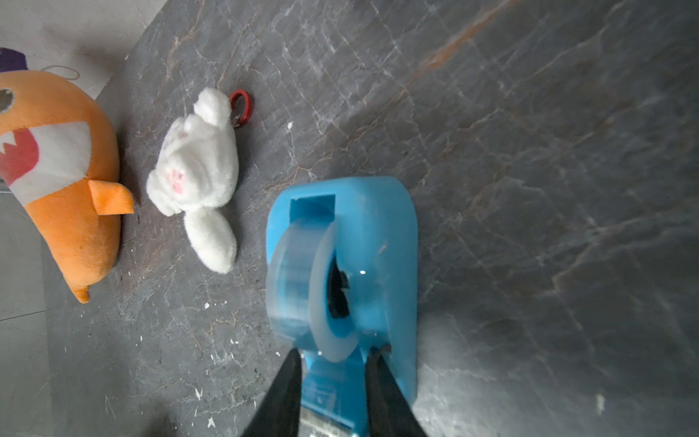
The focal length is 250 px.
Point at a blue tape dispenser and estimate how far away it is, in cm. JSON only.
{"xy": [340, 225], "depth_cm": 8.6}
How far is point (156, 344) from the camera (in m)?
0.250
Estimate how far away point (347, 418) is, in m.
0.089
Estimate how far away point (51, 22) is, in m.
0.257
